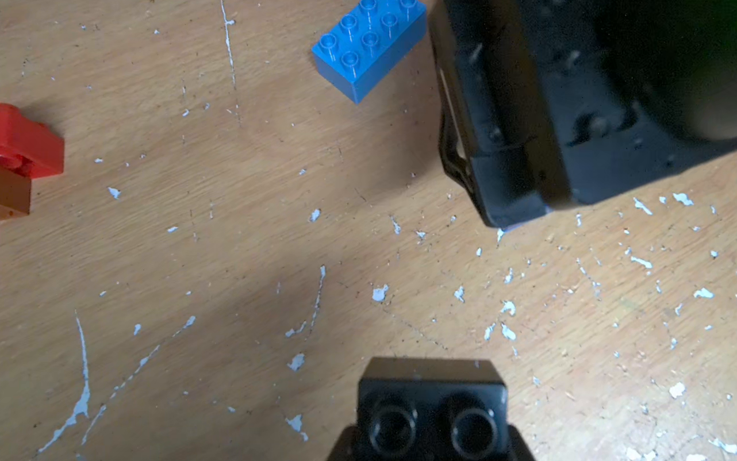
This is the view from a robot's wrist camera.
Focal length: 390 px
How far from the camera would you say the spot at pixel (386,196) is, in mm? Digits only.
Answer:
210
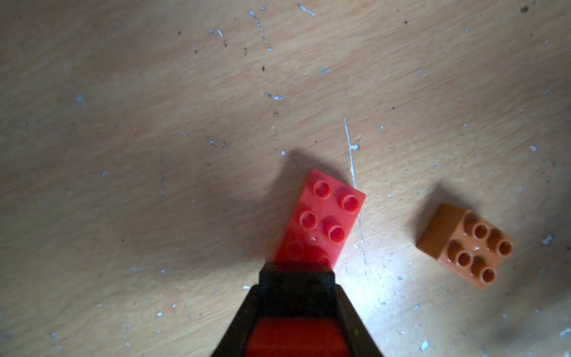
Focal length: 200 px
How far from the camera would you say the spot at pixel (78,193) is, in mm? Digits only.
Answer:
116
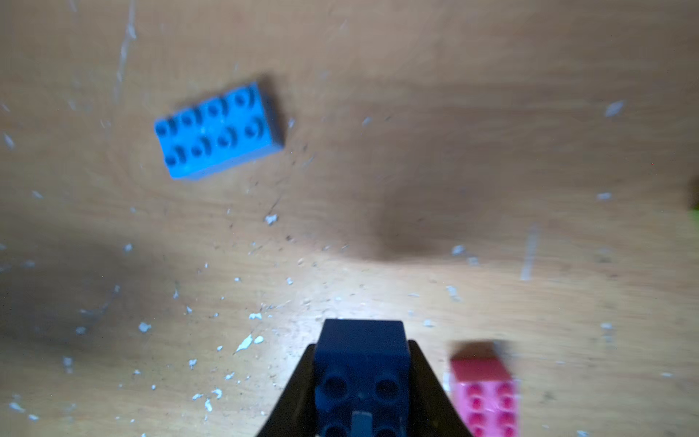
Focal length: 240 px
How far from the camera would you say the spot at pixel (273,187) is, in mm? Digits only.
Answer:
157
